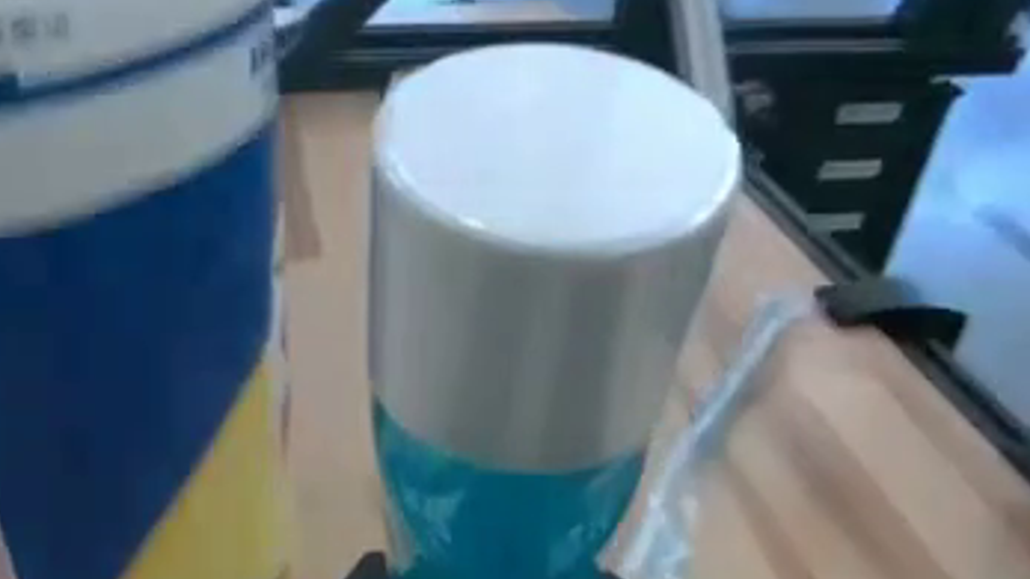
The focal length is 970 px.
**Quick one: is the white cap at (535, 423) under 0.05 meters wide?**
yes

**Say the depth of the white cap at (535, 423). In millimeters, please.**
59 millimeters

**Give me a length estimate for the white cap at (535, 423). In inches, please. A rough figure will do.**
1 inch

